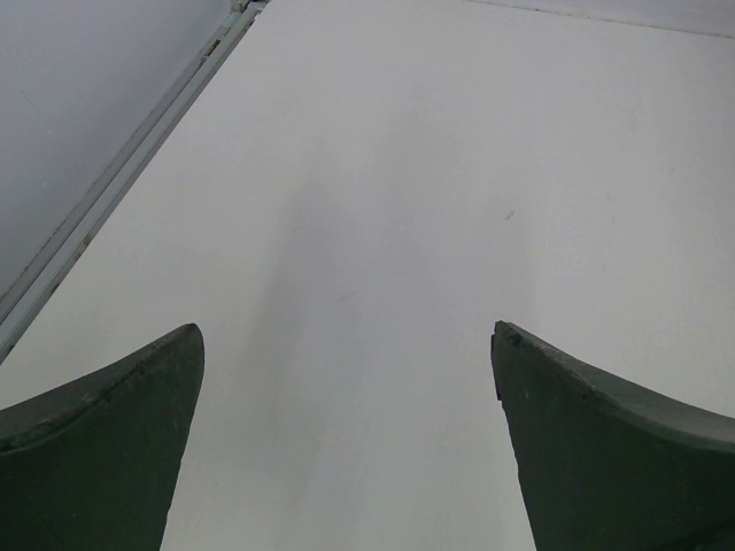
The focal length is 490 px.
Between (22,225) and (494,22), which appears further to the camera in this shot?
(494,22)

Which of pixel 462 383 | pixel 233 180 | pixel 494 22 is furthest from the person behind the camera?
pixel 494 22

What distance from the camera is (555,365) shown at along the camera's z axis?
10.7cm

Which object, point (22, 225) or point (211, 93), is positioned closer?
point (22, 225)

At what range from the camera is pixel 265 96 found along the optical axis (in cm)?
36.9

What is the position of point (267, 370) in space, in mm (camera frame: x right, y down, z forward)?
(-51, 48, 246)

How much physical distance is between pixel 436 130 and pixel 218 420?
0.785 feet

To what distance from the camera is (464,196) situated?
0.314m

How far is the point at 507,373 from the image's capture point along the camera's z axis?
0.138 meters

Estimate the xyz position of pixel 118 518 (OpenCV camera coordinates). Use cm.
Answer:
(-4.8, 4.6, 9.2)

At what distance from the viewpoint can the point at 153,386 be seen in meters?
0.108

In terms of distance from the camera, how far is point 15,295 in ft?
0.959

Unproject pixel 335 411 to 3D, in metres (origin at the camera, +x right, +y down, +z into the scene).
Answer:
(-0.015, 0.065, 0.235)

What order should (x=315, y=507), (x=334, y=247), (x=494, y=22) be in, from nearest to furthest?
(x=315, y=507)
(x=334, y=247)
(x=494, y=22)

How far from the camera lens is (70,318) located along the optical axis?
0.855 feet

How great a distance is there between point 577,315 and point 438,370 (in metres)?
0.083

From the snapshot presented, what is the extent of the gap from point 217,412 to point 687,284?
0.261 metres

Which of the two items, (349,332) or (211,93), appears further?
(211,93)

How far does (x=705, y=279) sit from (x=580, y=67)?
0.662 feet

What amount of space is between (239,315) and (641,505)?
8.60 inches

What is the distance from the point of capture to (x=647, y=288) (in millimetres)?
277

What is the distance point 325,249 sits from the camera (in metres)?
0.289

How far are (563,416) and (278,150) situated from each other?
279mm
